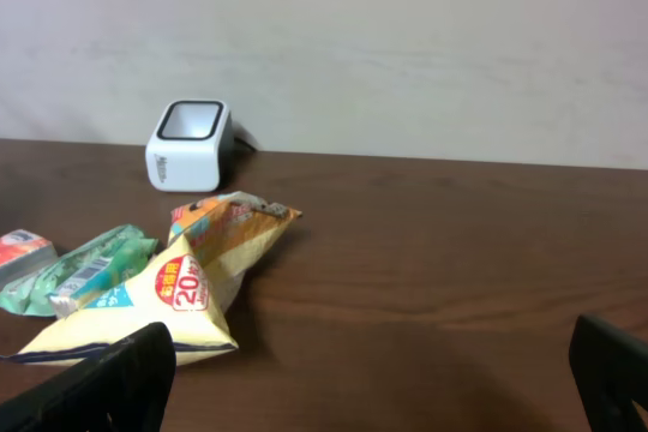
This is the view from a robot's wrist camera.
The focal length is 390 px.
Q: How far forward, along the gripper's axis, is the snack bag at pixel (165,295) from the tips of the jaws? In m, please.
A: 0.115m.
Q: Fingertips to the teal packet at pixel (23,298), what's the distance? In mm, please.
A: 327mm.
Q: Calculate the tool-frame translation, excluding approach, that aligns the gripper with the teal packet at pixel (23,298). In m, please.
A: Left by 0.260m and down by 0.108m.
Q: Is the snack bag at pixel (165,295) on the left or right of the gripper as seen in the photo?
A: Left.
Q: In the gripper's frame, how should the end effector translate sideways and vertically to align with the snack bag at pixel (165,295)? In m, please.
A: Left by 0.119m and down by 0.068m.
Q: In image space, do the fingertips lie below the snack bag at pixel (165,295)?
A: Yes.
